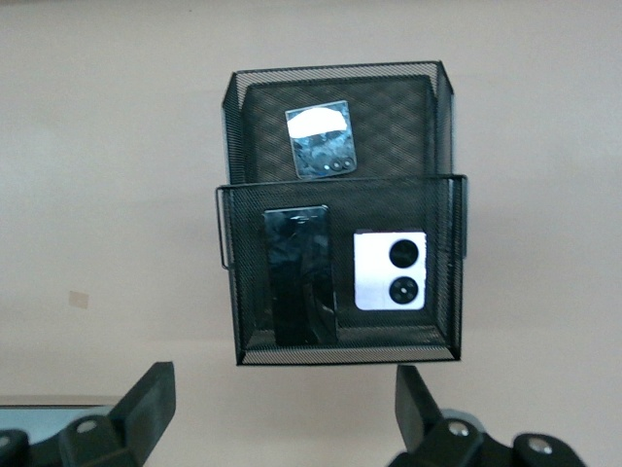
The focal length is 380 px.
What distance is the spot at x=216, y=111 from the camera at in meters? A rough figure will do. Leave out the unit.
0.52
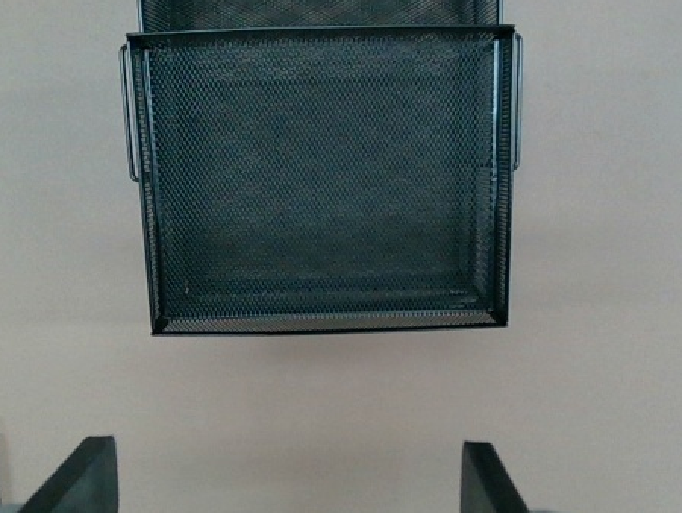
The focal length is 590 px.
What distance is the spot at x=241, y=311 from the camera at in meters? A rough figure will do. Leave out the unit.
0.43
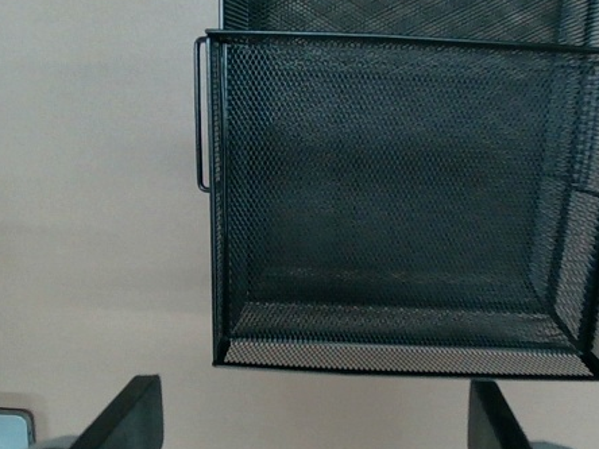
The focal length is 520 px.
What distance is the spot at x=220, y=42 from the camera at in meters? A rough figure will do. Leave out the unit.
0.29
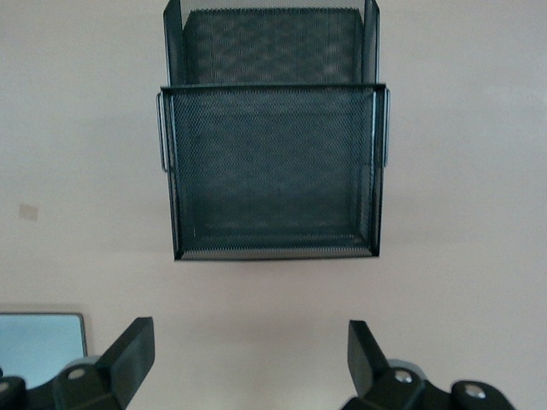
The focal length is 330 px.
What distance is the spot at x=286, y=114 from the camera at in meters? A rough figure will do. Leave out the unit.
0.51
